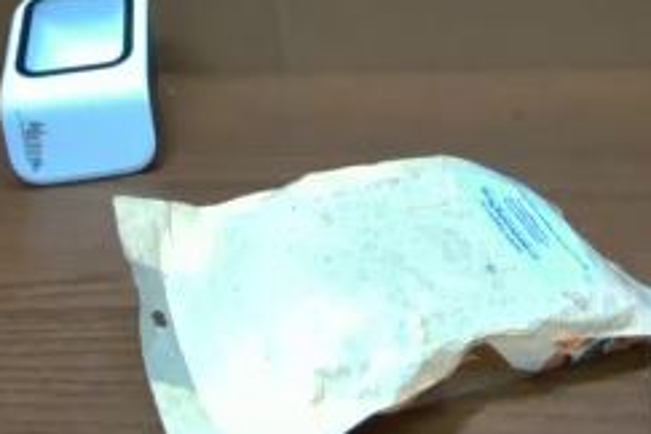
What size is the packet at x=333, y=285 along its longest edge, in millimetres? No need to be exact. 192 mm
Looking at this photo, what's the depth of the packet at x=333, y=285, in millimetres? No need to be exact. 340 mm
